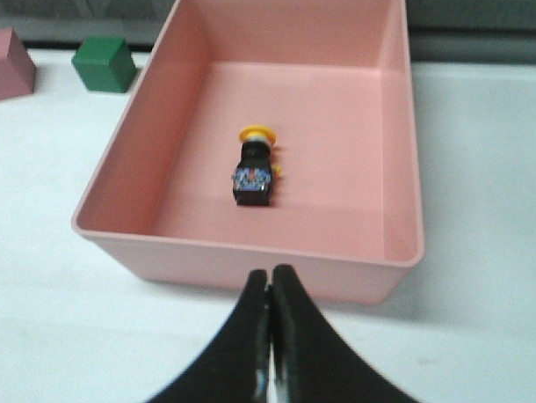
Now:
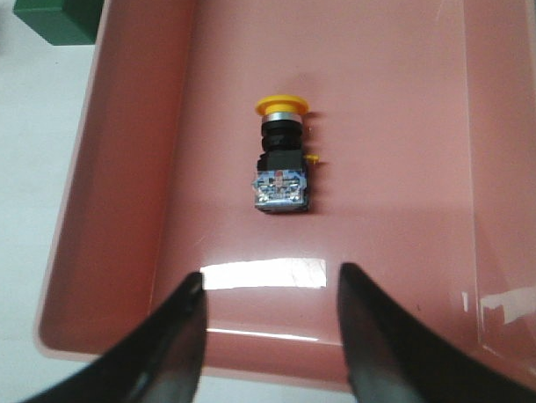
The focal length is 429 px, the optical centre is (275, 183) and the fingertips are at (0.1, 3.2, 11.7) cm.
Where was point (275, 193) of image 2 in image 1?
[247, 183]
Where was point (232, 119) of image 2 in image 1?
[220, 146]
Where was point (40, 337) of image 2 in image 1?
[77, 222]
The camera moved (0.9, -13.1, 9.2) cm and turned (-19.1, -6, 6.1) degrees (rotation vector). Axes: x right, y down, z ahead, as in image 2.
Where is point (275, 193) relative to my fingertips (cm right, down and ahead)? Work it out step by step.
Same point in image 1: (247, 183)
Lens distortion: small
Corrected for the turn = (247, 183) rotated by (19.1, 6, -6.1) degrees = (284, 35)
Parallax in y = 35 - 193 = -158 px
Pixels from centre = 35 - 183 = -148 px
Depth = (focal length * move down - pixels from centre * move ahead) / parallax = (429 * (-13.1) - (-148) * 9.2) / (-158) = (-5619.9 - (-1361.6)) / (-158) = -4258.3 / (-158) = 27.0 cm
Right of the camera = (x - centre x) * depth / focal length = (275 - 275) * 27.0 / 429 = 0.0 cm
Down from the camera = (y - centre y) * depth / focal length = (193 - 183) * 27.0 / 429 = 0.6 cm
From the fingertips = (right, down, depth) - fingertips = (0.0, 0.6, 27.0) - (0.1, 3.2, 11.7) = (-0.1, -2.6, 15.3) cm
Between the fingers? no
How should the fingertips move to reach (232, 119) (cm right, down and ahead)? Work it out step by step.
Same point in image 1: (220, 146)
Lens distortion: small
Corrected for the turn = (220, 146) rotated by (19.1, 6, -6.1) degrees = (251, -3)
Parallax in y = -3 - 119 = -122 px
Pixels from centre = -3 - 183 = -186 px
Depth = (focal length * move down - pixels from centre * move ahead) / parallax = (429 * (-13.1) - (-186) * 9.2) / (-122) = (-5619.9 - (-1711.2)) / (-122) = -3908.7 / (-122) = 32.0 cm
Right of the camera = (x - centre x) * depth / focal length = (232 - 275) * 32.0 / 429 = -3.2 cm
Down from the camera = (y - centre y) * depth / focal length = (119 - 183) * 32.0 / 429 = -4.8 cm
From the fingertips = (right, down, depth) - fingertips = (-3.2, -4.8, 32.0) - (0.1, 3.2, 11.7) = (-3.3, -8.0, 20.3) cm
Between the fingers? no
